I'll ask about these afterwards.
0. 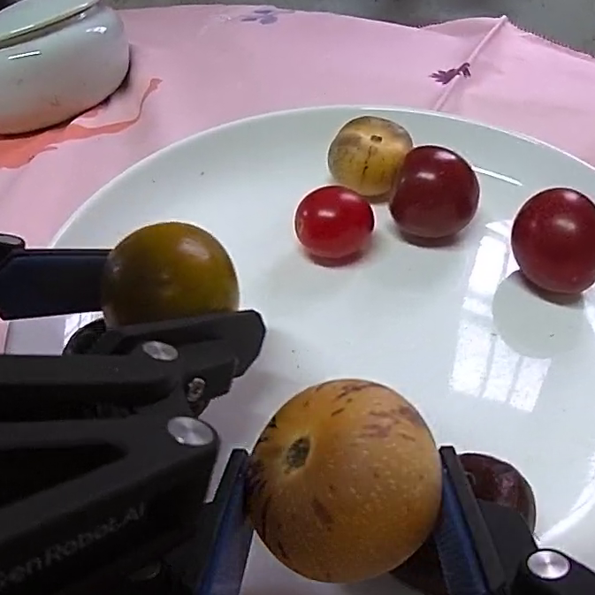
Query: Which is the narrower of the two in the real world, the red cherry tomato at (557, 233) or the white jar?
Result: red cherry tomato
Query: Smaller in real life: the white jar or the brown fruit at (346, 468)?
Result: brown fruit
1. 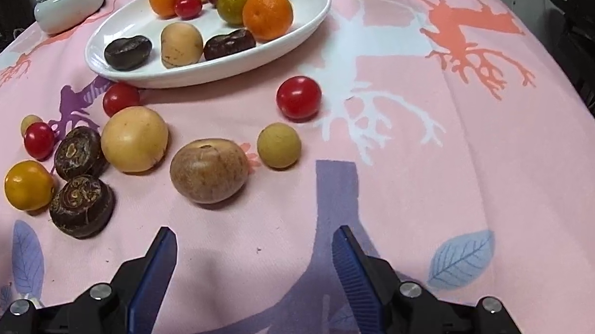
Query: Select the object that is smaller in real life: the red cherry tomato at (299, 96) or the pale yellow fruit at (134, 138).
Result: red cherry tomato
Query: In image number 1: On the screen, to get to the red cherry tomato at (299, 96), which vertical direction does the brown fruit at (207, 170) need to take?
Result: up
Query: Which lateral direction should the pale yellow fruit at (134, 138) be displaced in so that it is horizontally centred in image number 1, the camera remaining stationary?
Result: right
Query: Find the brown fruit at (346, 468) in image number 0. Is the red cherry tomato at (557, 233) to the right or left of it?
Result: right
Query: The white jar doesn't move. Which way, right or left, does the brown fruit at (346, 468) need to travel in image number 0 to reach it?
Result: left
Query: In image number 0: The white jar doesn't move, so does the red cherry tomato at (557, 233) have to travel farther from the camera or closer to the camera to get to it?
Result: farther
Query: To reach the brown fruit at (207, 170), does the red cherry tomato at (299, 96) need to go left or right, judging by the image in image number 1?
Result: left
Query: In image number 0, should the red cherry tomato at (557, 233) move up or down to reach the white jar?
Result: up
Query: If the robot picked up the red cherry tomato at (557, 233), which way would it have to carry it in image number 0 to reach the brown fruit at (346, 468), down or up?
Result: down
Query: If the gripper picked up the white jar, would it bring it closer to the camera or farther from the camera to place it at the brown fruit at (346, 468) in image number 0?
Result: closer
